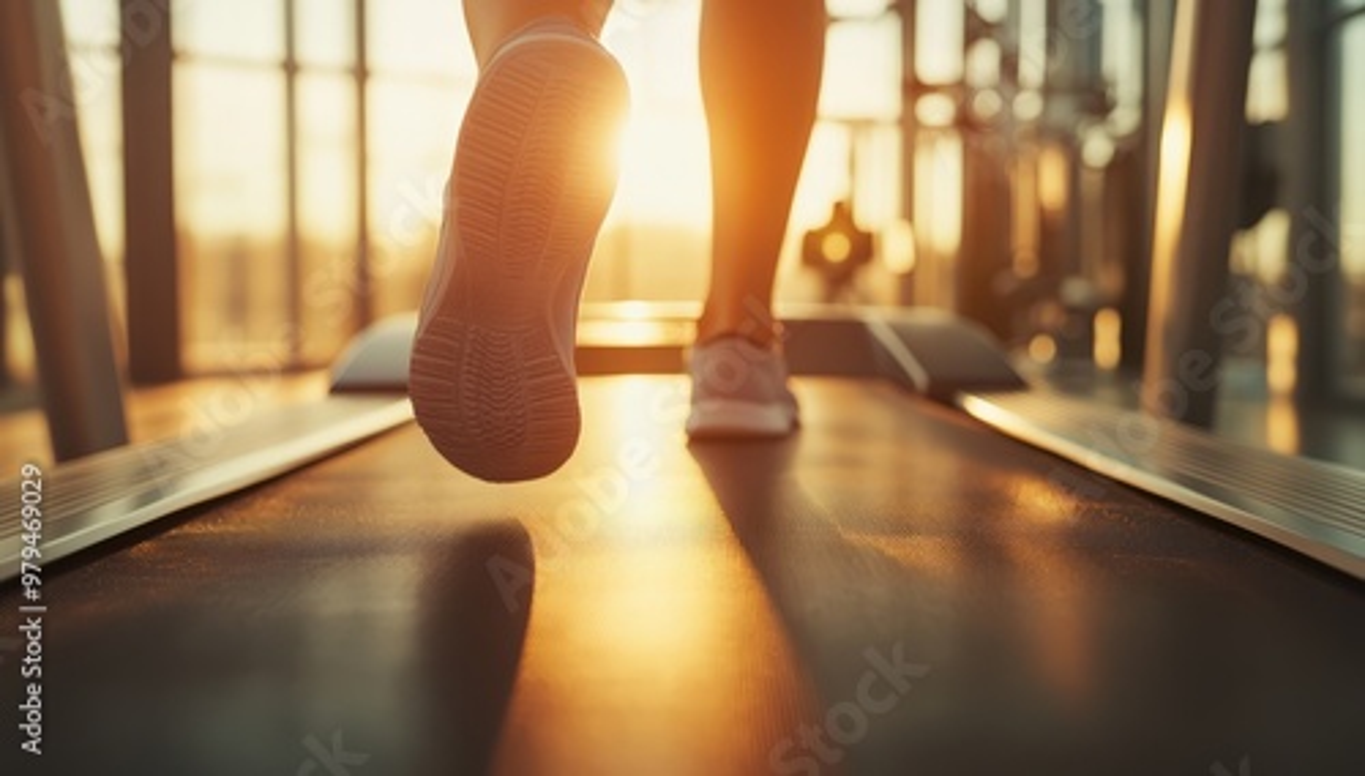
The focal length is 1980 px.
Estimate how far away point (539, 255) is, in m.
1.148
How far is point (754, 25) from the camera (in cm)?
150.2
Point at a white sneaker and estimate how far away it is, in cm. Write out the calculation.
Position in the image: (520, 255)
Endpoints: (476, 474), (563, 20)
Apparent size = √((563 − 476)² + (474 − 20)²) = 462 px
True size ≈ 26.5 cm
Distance = focal length × true size / apparent size = 1980 × 26.5 / 462 = 113.6 cm
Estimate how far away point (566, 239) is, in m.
1.159
